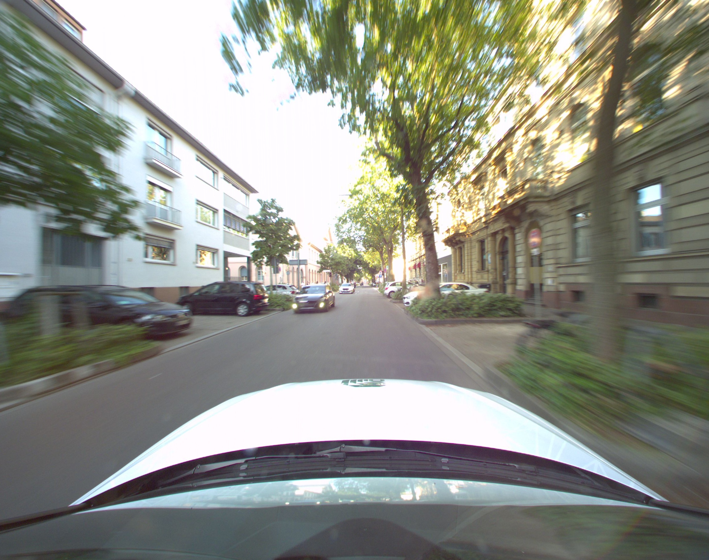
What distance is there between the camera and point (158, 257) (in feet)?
49.3

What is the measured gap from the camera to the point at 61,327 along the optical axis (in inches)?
201

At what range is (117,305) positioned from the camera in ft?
22.9

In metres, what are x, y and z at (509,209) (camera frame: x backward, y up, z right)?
(-13.17, 3.37, 7.44)

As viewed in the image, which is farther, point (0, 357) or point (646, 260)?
point (646, 260)

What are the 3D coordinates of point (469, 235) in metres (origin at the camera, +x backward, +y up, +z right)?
(-21.15, 3.36, 8.75)

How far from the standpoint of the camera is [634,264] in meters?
8.14

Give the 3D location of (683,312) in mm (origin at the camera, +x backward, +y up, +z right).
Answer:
(-6906, -881, 8429)

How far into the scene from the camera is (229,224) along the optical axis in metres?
22.6

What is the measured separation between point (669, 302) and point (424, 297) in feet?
23.6

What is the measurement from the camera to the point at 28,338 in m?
4.92

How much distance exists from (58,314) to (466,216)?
22773mm

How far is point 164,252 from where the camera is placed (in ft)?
56.8

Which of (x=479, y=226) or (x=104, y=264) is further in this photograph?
(x=479, y=226)

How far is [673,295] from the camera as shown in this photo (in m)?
7.17

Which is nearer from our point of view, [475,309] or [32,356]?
[32,356]

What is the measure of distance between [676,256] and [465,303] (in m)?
5.45

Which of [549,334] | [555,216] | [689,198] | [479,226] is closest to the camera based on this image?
[549,334]

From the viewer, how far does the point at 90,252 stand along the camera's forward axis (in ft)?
37.5

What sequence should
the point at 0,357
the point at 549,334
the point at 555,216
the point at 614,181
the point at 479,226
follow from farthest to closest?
the point at 479,226 → the point at 555,216 → the point at 0,357 → the point at 549,334 → the point at 614,181

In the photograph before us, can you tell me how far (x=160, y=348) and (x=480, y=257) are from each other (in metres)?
19.6

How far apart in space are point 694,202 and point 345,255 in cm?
5870

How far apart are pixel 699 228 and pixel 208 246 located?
76.2ft
